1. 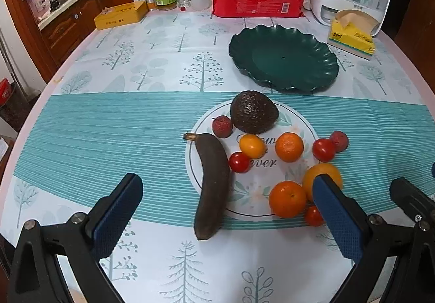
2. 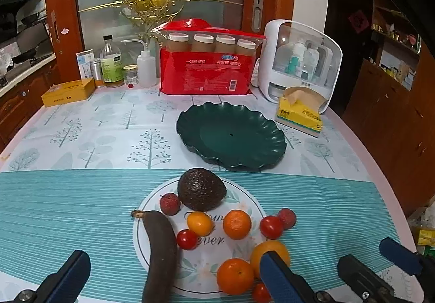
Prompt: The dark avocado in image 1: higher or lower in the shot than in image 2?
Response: higher

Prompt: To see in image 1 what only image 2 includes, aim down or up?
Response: up

